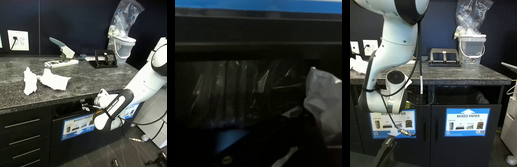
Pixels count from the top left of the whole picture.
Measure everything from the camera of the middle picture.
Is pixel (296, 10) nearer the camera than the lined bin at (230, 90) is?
Yes.
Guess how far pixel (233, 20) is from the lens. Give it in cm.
~10.6 centimeters.
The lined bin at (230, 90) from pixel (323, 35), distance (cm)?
~39.5 centimeters.
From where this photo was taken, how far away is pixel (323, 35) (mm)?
~109 millimeters.
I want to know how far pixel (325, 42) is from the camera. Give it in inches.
~4.2 inches.
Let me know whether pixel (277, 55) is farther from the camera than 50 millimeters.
Yes.
